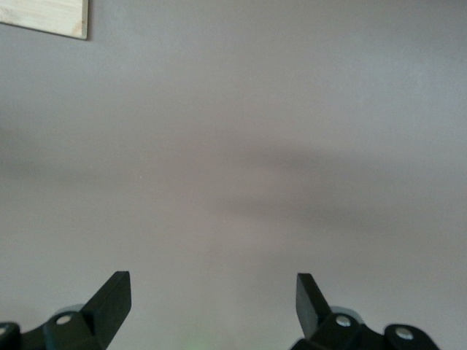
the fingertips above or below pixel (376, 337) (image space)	above
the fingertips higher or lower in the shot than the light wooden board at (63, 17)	lower
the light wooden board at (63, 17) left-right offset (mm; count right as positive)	-237
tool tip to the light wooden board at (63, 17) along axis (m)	0.279
